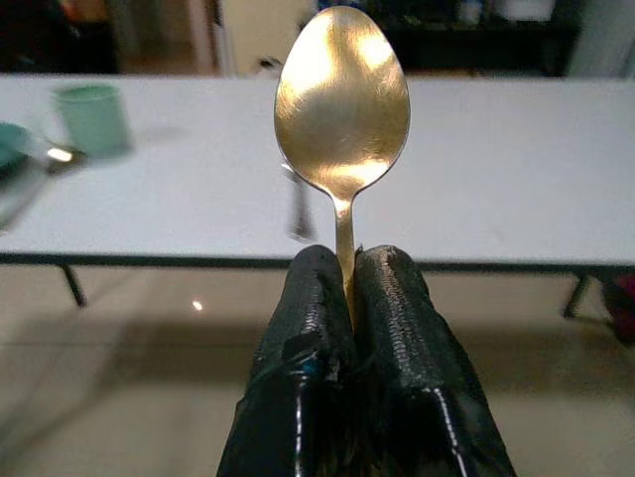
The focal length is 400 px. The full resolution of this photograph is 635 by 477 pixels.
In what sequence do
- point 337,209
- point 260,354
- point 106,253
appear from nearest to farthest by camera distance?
point 260,354, point 337,209, point 106,253

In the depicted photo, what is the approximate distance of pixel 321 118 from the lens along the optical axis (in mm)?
119

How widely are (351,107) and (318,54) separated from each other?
0.019 metres

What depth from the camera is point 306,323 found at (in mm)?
66

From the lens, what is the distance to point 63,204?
408 millimetres

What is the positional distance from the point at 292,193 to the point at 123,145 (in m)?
0.266

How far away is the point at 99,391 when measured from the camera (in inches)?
38.36

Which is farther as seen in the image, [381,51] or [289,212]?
[289,212]

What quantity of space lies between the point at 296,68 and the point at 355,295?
0.238 feet

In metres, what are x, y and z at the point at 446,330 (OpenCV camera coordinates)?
(0.022, 0.016, 0.067)

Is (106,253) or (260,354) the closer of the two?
(260,354)

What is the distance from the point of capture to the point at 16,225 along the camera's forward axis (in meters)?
0.375

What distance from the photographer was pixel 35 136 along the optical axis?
22.17 inches

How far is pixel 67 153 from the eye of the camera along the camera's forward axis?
487mm

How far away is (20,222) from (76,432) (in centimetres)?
72.1

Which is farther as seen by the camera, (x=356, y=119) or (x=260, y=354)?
(x=356, y=119)

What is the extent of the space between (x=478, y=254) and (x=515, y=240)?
4.5 centimetres

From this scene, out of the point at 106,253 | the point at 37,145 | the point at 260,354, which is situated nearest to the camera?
the point at 260,354

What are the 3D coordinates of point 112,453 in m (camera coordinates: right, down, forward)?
(-0.434, 0.464, 0.851)

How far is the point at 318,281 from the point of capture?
0.078 meters

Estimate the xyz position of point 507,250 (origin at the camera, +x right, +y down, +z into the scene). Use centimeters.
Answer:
(16.4, 1.4, 34.6)

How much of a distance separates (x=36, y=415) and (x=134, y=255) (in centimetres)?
85.2

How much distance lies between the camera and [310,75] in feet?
0.392
